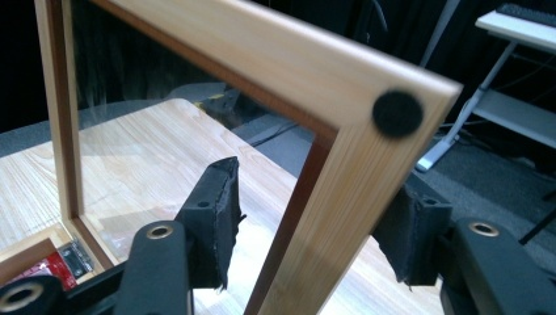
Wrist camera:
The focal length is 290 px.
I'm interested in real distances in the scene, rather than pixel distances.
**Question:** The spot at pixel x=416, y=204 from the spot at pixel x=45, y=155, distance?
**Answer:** approximately 51.0 centimetres

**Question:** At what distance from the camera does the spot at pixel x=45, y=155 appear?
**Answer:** approximately 41.5 centimetres

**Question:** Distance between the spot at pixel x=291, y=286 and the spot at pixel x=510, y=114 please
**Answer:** approximately 190.0 centimetres

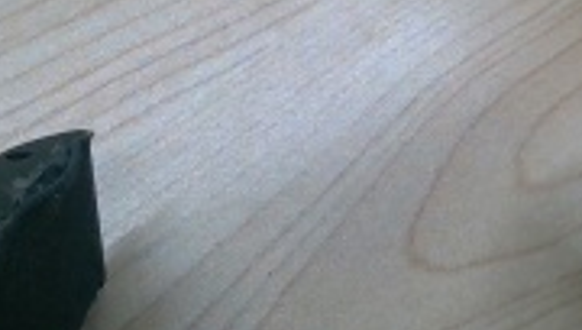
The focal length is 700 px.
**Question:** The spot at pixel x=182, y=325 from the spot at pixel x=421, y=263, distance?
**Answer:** approximately 3.6 centimetres

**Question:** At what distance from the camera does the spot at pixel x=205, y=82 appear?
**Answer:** approximately 11.7 centimetres

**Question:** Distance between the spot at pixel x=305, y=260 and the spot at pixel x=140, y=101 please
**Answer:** approximately 3.8 centimetres

